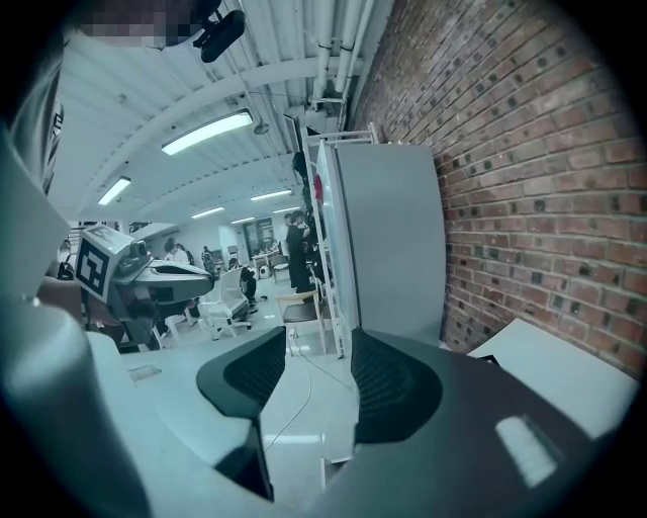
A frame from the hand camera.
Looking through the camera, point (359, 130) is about 144 cm away.
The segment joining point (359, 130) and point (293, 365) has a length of 255 cm.
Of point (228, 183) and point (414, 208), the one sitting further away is point (228, 183).
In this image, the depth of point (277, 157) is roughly 272 cm.
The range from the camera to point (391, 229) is 61 cm.
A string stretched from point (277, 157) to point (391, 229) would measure 304 cm.
